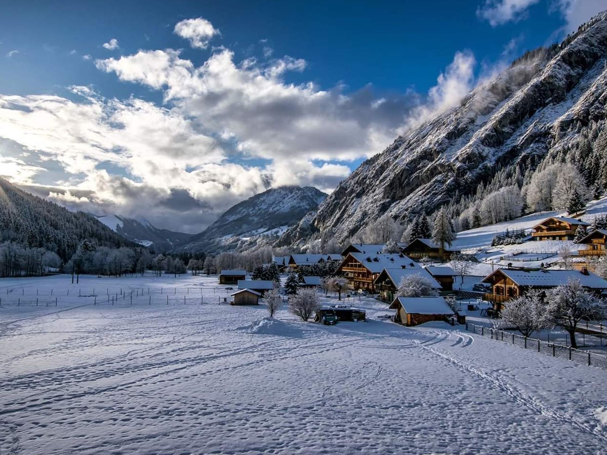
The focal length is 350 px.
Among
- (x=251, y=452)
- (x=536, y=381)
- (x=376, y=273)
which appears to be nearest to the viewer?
(x=251, y=452)

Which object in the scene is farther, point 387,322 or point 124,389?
point 387,322

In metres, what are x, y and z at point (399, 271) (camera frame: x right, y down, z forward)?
(17.93, 8.38, 65.30)

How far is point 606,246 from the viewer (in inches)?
2568

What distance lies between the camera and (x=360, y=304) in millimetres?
62373

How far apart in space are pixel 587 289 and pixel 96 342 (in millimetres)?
57498

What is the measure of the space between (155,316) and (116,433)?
122 feet

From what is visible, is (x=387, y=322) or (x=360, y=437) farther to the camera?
(x=387, y=322)

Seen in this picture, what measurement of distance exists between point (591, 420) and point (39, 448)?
73.7 ft

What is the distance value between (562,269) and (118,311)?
251 ft

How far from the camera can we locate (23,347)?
28.1 meters

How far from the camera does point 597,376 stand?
22451mm

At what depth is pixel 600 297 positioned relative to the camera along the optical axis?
146 feet

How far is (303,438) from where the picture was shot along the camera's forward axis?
1296 cm

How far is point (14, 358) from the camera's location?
972 inches

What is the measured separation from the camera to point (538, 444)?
13.5 meters

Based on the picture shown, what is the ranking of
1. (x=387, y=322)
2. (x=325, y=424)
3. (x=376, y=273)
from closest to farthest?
(x=325, y=424) < (x=387, y=322) < (x=376, y=273)

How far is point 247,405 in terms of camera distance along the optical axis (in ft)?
53.0

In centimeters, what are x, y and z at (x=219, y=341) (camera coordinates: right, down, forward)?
(-766, 1047, 3147)

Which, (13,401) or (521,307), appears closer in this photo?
(13,401)

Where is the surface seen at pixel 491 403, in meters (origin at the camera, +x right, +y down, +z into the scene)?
(9.45, 8.89, 17.68)

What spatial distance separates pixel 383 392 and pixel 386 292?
4854cm

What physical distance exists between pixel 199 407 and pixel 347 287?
192 feet
